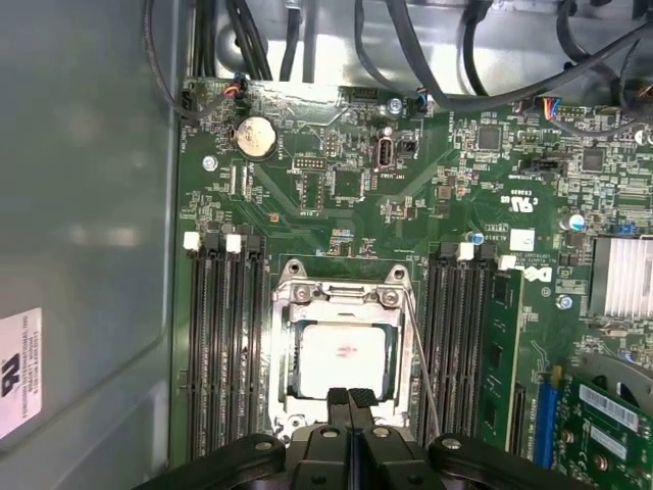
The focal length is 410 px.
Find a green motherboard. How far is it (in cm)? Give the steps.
Location: (357, 191)
Endpoints: (176, 273), (592, 273)
Span in pixels = 592 - 176 = 416 px
Actual span: about 22.9 cm
Depth = focal length * actual span / span in pixels = 410 * 22.9 / 416 = 22.6 cm
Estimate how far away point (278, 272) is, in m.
0.217
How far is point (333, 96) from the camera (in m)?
0.213
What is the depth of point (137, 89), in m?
0.166
